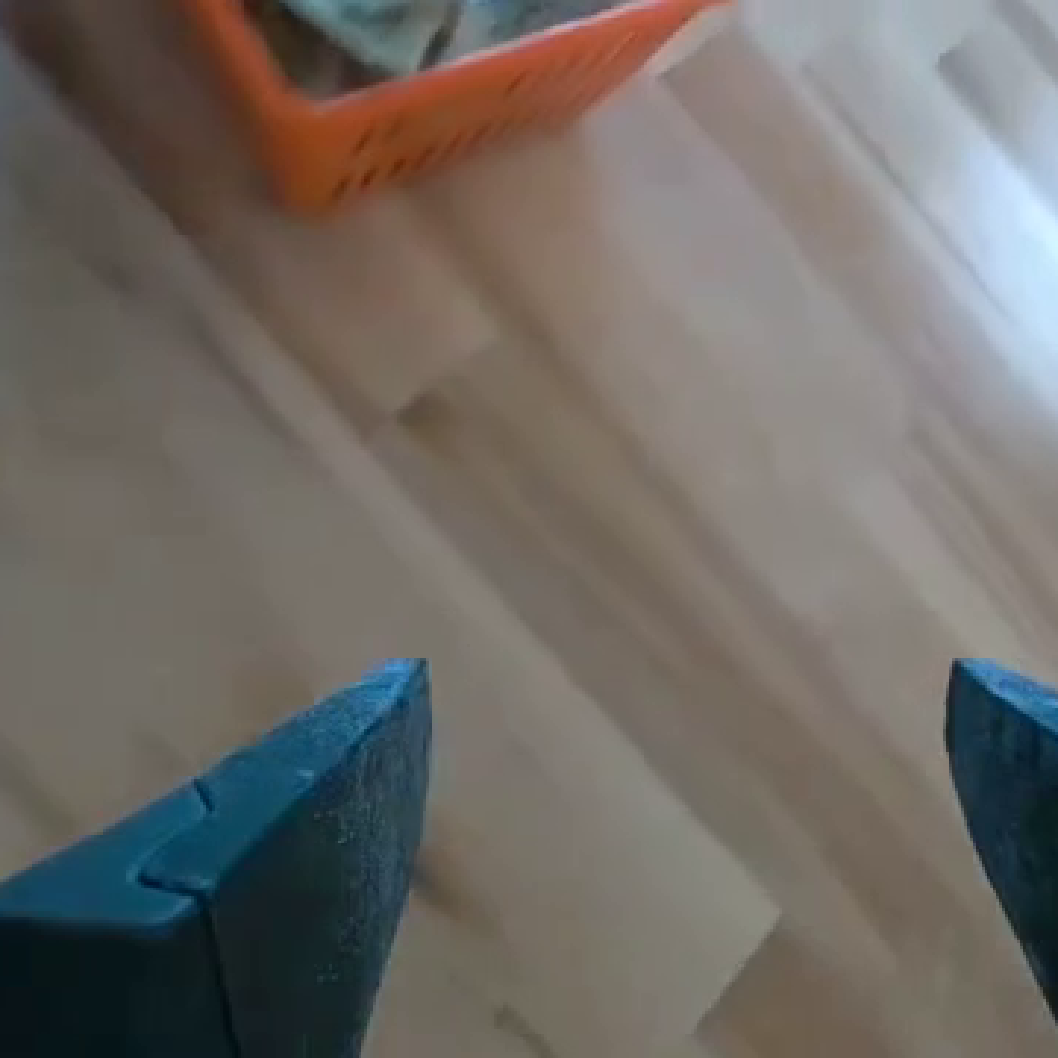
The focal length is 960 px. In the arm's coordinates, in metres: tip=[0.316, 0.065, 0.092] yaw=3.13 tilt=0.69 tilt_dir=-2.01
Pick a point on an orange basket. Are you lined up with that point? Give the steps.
Orange basket: at (345, 145)
Where the gripper would land if lowered vertically: (499, 736)
Gap right in the image ≈ -0.042 m
Gap up in the image ≈ 0.105 m
Image right, in the arm's axes = (cos(yaw), sin(yaw)) = (cos(3.13), sin(3.13)) = (-1.000, 0.012)
Image up, in the arm's axes = (-sin(yaw), cos(yaw)) = (-0.012, -1.000)
Move = gap right × image right + gap up × image up = -0.042 × (-1.000, 0.012) + 0.105 × (-0.012, -1.000) = (0.041, -0.106) m
Goal = tip + move = (0.316, 0.065) + (0.041, -0.106) = (0.357, -0.041) m
Length of the move = √(0.041² + (-0.106)²) = 0.114 m
Lined up (within 0.02 m)? 0.114 ≥ 0.02, so no
